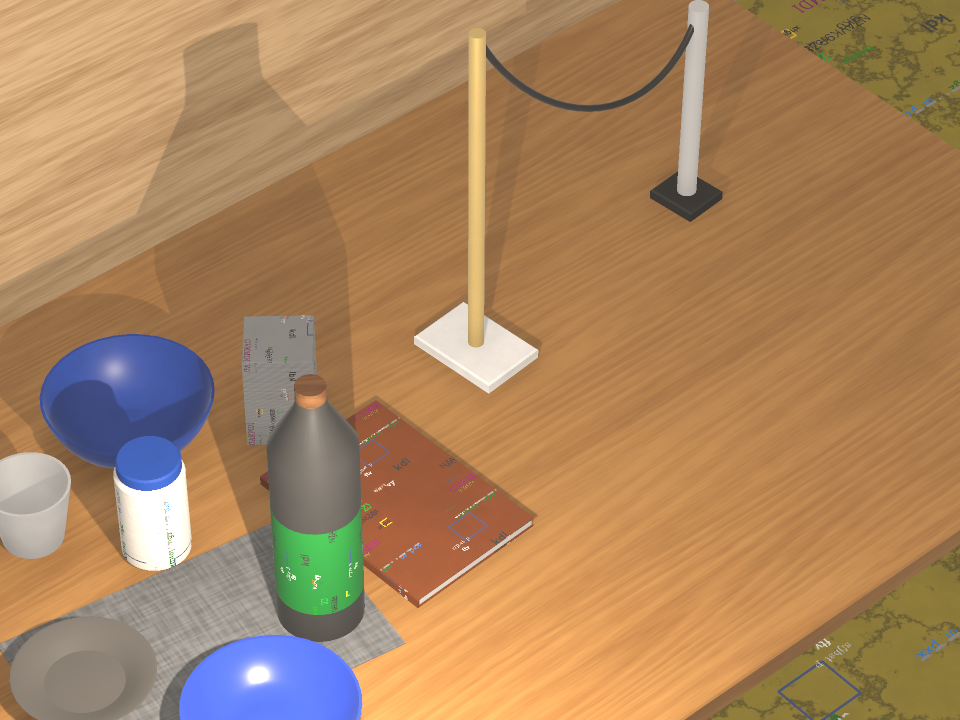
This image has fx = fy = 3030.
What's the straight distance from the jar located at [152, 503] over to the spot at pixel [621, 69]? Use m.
Roughly 1.0 m.

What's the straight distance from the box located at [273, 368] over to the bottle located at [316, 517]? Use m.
Roughly 0.3 m.

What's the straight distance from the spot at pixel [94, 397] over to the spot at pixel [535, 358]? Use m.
Roughly 0.5 m.

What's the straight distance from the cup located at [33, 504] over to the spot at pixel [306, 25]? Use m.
Roughly 0.7 m.

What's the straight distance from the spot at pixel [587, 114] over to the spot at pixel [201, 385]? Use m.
Roughly 0.7 m.

